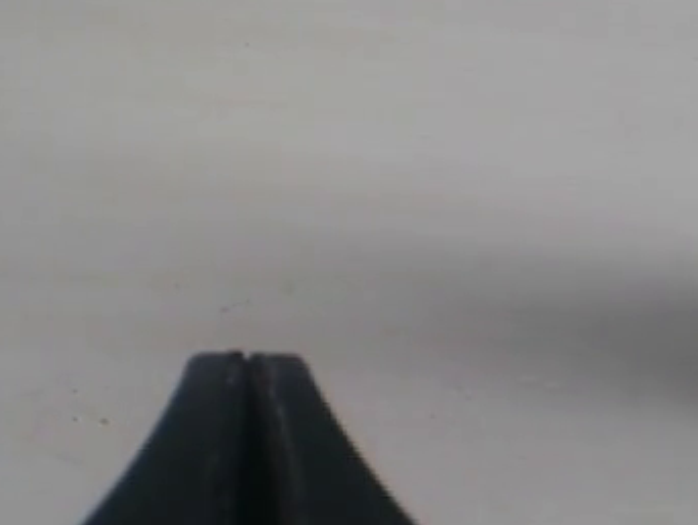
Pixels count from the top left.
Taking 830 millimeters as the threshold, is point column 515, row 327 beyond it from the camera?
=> No
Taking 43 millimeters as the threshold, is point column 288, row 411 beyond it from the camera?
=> Yes
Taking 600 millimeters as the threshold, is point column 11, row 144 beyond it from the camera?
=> No
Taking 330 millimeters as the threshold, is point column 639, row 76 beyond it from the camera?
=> Yes
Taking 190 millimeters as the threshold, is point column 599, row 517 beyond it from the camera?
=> Yes
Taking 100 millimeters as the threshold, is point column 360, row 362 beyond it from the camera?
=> Yes
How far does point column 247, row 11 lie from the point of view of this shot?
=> About 510 millimeters
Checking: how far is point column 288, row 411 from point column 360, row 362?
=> About 233 millimeters
